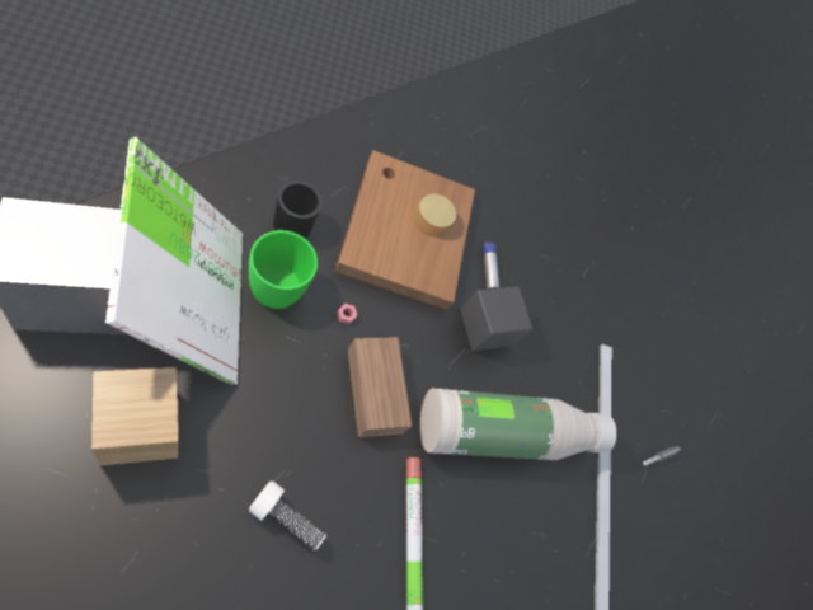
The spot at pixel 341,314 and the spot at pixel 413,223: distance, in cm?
10.7 centimeters

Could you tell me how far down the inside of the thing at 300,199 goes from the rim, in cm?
3.3 centimeters

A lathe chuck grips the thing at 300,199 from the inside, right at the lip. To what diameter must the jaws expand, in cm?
2.9 centimeters

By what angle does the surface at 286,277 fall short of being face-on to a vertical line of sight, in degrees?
1°

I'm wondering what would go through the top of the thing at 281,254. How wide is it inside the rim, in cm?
4.4 centimeters

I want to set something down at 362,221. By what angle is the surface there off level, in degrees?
0°

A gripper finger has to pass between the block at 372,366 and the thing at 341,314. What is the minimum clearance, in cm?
2.1 centimeters

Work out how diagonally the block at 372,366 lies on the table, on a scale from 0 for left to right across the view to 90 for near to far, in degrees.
81°

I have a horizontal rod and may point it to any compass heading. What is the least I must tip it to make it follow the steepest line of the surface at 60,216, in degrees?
0°

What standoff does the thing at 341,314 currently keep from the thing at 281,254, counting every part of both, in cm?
3.0 centimeters

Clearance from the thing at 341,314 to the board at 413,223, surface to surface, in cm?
2.9 centimeters

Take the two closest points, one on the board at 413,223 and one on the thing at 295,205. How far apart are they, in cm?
2.7 centimeters

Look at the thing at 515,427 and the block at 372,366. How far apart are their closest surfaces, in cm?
1.4 centimeters

